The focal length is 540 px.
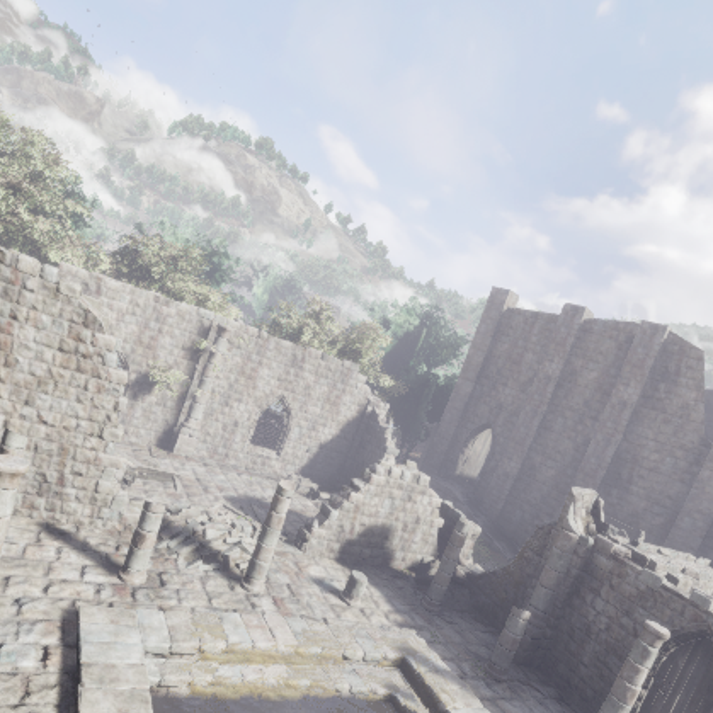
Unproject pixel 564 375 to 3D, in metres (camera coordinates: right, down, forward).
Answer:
(11.55, 1.24, 30.90)

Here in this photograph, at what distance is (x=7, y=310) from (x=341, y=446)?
19221mm

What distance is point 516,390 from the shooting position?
32.6 m

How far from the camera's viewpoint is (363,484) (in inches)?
774

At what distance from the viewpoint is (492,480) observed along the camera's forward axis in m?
31.6

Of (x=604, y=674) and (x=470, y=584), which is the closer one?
(x=604, y=674)

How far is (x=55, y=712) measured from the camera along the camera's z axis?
8.56m

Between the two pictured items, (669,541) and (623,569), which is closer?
(623,569)

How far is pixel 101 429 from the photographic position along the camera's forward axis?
1523 cm

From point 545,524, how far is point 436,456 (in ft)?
53.1

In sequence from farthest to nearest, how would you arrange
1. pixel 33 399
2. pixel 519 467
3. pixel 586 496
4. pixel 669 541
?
pixel 519 467 > pixel 669 541 > pixel 586 496 > pixel 33 399

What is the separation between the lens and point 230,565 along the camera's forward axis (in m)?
16.0

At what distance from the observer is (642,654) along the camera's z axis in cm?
1226

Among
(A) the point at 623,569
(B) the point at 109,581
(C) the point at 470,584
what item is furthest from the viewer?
(C) the point at 470,584

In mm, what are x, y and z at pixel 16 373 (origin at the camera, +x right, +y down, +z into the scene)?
(-8978, 506, 14098)

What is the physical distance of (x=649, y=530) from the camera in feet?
85.2

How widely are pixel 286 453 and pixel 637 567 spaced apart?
1767cm

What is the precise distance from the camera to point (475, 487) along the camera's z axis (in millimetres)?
32659

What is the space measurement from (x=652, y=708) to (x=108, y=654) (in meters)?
14.2

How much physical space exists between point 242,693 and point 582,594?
36.5 ft

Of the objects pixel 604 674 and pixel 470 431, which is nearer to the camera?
pixel 604 674

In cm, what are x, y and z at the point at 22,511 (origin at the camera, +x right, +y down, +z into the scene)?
(-942, 440, 1461)

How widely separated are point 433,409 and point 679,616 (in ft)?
81.0
